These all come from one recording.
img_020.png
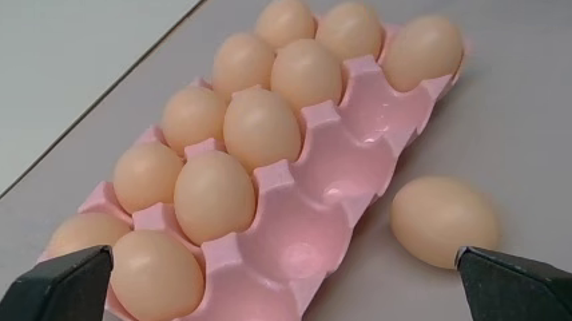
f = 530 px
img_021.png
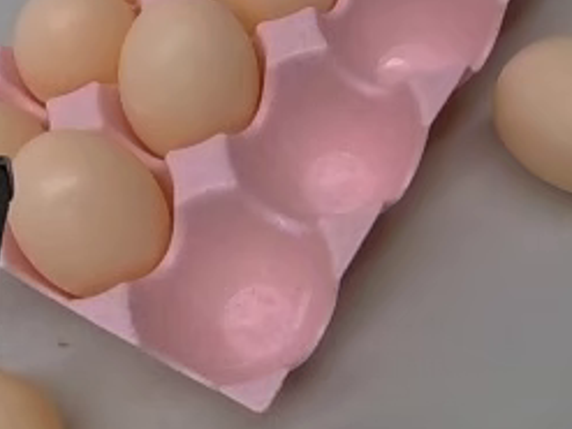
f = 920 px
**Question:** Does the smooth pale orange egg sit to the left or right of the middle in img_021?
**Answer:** Left.

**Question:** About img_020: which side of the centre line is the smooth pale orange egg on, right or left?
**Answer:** Left.

